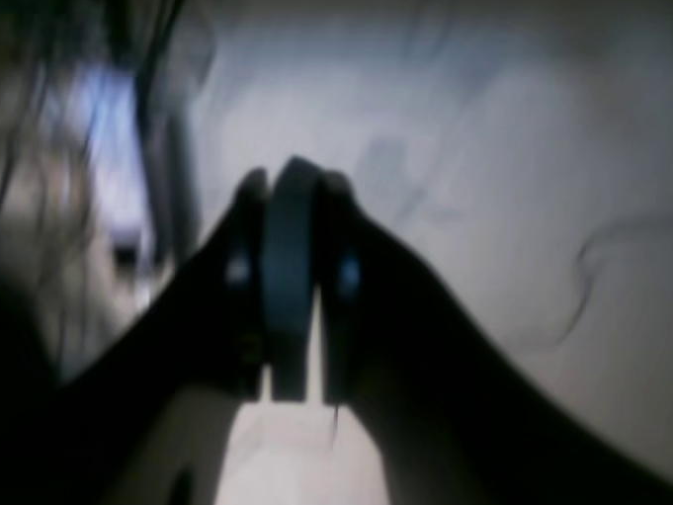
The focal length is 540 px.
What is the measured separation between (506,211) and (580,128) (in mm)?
63

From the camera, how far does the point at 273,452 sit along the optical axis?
356 mm

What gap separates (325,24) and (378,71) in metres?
0.04

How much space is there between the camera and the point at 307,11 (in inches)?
11.48

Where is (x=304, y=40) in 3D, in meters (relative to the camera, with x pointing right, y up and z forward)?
(-0.018, 0.117, 0.296)

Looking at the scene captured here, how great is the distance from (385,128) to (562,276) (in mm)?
150

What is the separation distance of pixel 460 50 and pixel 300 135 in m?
0.10

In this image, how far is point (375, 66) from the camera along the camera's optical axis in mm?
305

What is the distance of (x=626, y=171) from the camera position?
1.108 feet

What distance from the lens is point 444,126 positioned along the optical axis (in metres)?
0.32

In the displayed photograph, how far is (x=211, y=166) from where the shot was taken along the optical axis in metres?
0.32

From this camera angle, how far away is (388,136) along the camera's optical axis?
1.051ft

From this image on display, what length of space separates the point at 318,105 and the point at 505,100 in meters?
0.11

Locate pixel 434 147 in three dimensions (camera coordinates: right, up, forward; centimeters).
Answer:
(5.7, 6.2, 32.5)

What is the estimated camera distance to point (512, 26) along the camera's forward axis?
12.08 inches

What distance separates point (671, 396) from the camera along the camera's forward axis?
1.297 ft

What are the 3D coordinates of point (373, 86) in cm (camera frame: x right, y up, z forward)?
(2.0, 9.5, 30.9)

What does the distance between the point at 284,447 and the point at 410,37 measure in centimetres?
26.4
